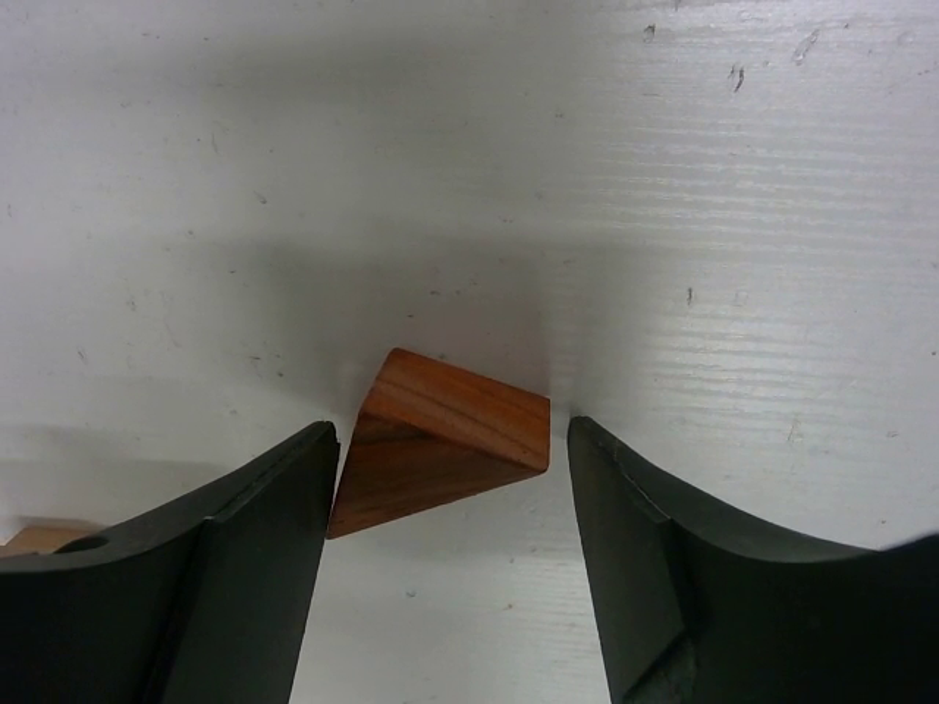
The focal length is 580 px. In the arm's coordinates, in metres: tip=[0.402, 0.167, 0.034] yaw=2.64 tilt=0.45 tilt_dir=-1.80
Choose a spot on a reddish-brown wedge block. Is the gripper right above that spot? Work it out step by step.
Reddish-brown wedge block: at (445, 433)
Where the gripper would land: (452, 431)
Error right in the picture ≈ 0.002 m
Error up in the picture ≈ 0.013 m
Picture right, in the arm's axes = (cos(yaw), sin(yaw)) = (cos(2.64), sin(2.64)) = (-0.877, 0.481)
Picture up, in the arm's axes = (-sin(yaw), cos(yaw)) = (-0.481, -0.877)
Move = error right × picture right + error up × picture up = 0.002 × (-0.877, 0.481) + 0.013 × (-0.481, -0.877) = (-0.008, -0.010) m
Goal = tip + move = (0.402, 0.167) + (-0.008, -0.010) = (0.394, 0.157) m
Length of the move = √((-0.008)² + (-0.010)²) = 0.013 m
Lined up (within 0.02 m)? 0.013 < 0.02, so yes
